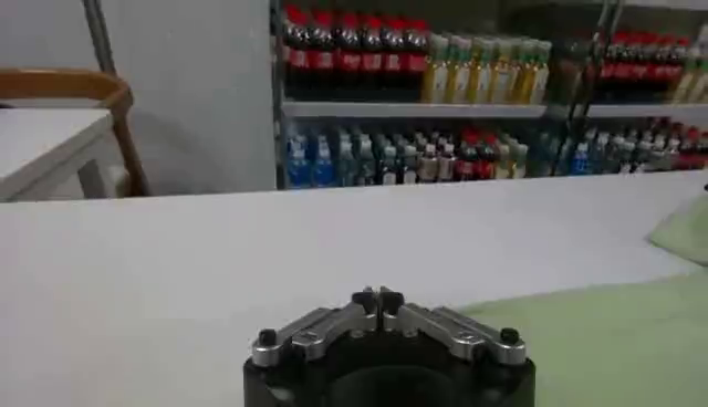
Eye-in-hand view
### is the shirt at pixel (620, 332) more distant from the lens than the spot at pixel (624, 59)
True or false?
false

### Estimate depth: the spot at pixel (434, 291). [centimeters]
27.3 cm

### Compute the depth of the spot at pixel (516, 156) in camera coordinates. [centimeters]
133.5 cm

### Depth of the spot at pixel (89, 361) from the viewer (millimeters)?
205 mm

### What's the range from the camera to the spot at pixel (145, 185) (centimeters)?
120.4 cm

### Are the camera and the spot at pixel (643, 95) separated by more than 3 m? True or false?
false

